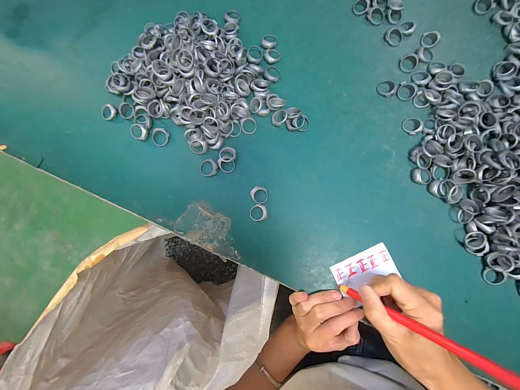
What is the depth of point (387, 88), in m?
0.30
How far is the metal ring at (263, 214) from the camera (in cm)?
28.0
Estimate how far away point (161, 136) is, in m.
0.30
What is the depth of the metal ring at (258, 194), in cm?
28.5
